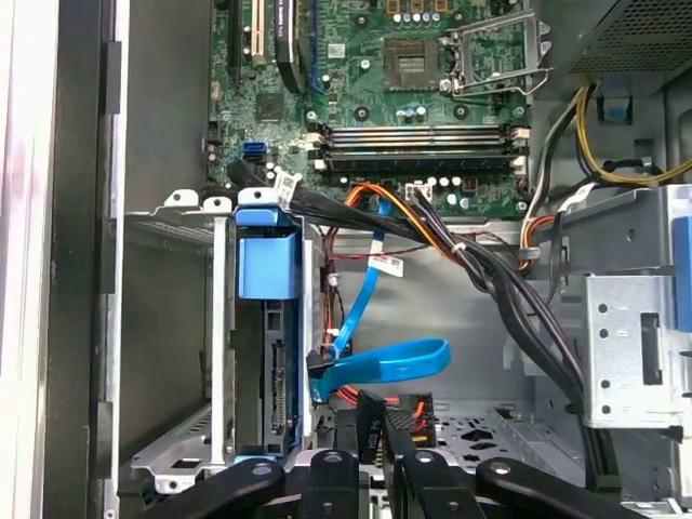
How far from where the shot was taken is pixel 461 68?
0.32 metres

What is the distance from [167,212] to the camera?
0.644ft

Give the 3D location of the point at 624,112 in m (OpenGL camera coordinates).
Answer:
(0.216, 0.117, -0.327)

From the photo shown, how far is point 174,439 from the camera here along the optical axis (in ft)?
0.73

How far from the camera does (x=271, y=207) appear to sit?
7.39 inches

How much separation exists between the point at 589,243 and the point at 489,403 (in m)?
0.15

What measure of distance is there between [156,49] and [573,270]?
27.4 centimetres

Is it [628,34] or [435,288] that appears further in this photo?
[435,288]

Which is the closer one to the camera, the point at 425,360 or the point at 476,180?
the point at 425,360

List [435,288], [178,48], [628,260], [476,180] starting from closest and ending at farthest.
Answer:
[628,260] → [178,48] → [476,180] → [435,288]

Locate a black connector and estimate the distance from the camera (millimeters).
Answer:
[369, 424], 162 millimeters

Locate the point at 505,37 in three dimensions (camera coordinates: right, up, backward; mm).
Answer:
(123, 173, -324)

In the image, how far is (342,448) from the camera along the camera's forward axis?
0.422 feet

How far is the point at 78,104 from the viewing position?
0.574ft

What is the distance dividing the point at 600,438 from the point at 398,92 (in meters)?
0.26

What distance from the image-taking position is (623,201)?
0.20m

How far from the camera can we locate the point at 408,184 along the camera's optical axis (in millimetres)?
300

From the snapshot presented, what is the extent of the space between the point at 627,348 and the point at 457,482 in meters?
0.11
